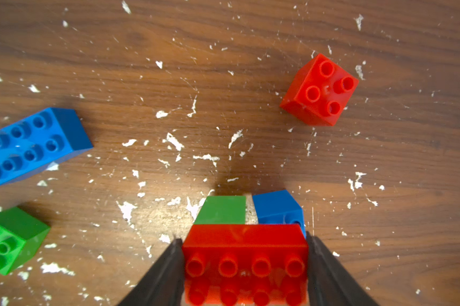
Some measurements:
Q: If we keep only the pixel columns to the right of the long blue lego brick seen at (46, 139)'s center, is the blue leg brick seen at (277, 207)'s center kept?
1: no 2: yes
A: 2
Q: Nudge the long blue lego brick seen at (46, 139) a little leftward in the picture: are the green leg brick seen at (223, 210) and the long blue lego brick seen at (46, 139) then closer together or further apart?
1: further apart 2: closer together
A: 1
